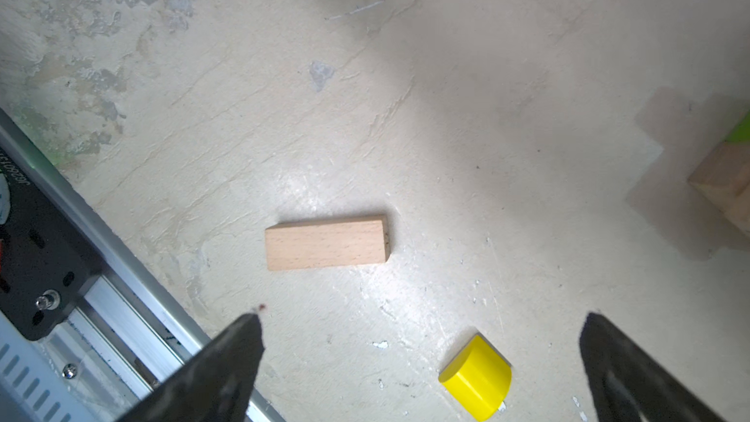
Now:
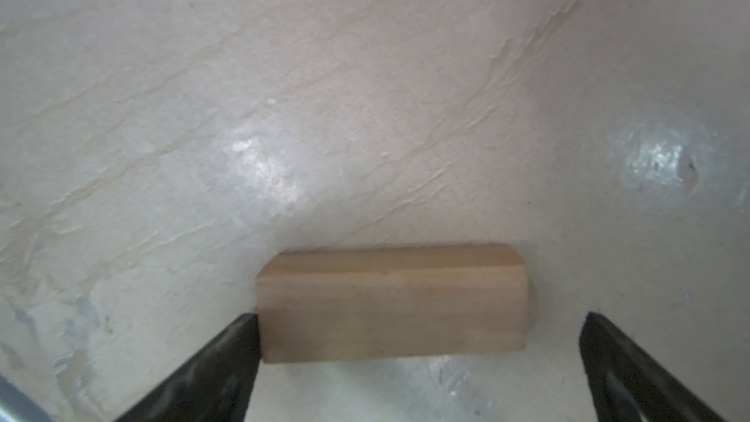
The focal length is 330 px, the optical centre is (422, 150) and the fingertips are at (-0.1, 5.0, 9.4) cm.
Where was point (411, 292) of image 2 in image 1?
[330, 234]
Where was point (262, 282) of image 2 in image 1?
[268, 232]
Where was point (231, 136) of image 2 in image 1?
[258, 171]
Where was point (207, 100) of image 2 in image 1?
[248, 156]
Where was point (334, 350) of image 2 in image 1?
[298, 263]
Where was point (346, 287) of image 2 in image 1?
[302, 233]
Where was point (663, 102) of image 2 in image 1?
[458, 136]
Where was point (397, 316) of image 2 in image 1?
[325, 246]
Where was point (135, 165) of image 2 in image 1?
[219, 187]
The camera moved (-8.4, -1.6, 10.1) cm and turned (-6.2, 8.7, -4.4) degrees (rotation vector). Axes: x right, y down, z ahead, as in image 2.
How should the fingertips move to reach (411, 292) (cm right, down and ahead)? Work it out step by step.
Same point in image 1: (330, 234)
Lens distortion: small
Without the rotation = (330, 234) rotated by (6.2, -8.7, 4.4) degrees = (271, 191)
Shift in x = 271 - 411 = -140 px
Pixels from centre = 271 - 422 = -151 px
Depth = (focal length * move right - pixels from centre * move ahead) / shift = (330 * (-8.4) - (-151) * 10.1) / (-140) = (-2772 - (-1525.1)) / (-140) = -1246.9 / (-140) = 8.9 cm
Right of the camera ≈ -0.3 cm
Down from the camera ≈ 3.6 cm
From the fingertips = (right, down, depth) - fingertips = (-0.3, 3.6, 8.9) - (-0.1, 5.0, 9.4) = (-0.2, -1.4, -0.5) cm
If I closed now, would that point be between the fingertips? maybe
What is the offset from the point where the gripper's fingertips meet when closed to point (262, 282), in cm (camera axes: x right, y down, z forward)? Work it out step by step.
Same point in image 1: (268, 232)
Lens distortion: small
Without the rotation = (268, 232) rotated by (6.2, -8.7, 4.4) degrees = (201, 186)
Shift in y = 186 - 282 = -96 px
Pixels from centre = 186 - 150 = 36 px
Depth = (focal length * move down - pixels from centre * move ahead) / shift = (330 * (-1.6) - 36 * 10.1) / (-96) = (-528 - 363.6) / (-96) = -891.6 / (-96) = 9.3 cm
Right of the camera ≈ -4.5 cm
Down from the camera ≈ 3.5 cm
From the fingertips = (right, down, depth) - fingertips = (-4.5, 3.5, 9.3) - (-0.1, 5.0, 9.4) = (-4.4, -1.5, -0.1) cm
If I closed now, would that point be between the fingertips? maybe
